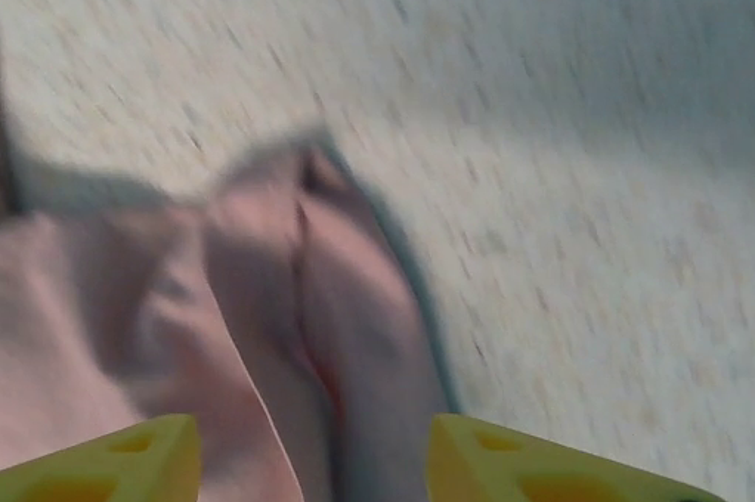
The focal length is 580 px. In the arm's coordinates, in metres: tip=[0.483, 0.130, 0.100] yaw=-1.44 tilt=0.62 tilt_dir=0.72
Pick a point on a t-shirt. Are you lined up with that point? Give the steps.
T-shirt: pixel (316, 297)
Spot straight below the gripper: (416, 356)
Gap right in the picture ≈ -0.030 m
Gap up in the picture ≈ 0.017 m
Picture right, in the arm's axes = (cos(yaw), sin(yaw)) = (cos(-1.44), sin(-1.44)) = (0.130, -0.991)
Picture up, in the arm's axes = (-sin(yaw), cos(yaw)) = (0.991, 0.130)
Move = gap right * picture right + gap up * picture up = -0.030 * (0.130, -0.991) + 0.017 * (0.991, 0.130) = (0.013, 0.032) m
Target = tip + move = (0.483, 0.130) + (0.013, 0.032) = (0.496, 0.162) m
Length of the move = sqrt(0.013^2 + 0.032^2) = 0.035 m
Lined up (within 0.02 m)? 0.035 >= 0.02, so no
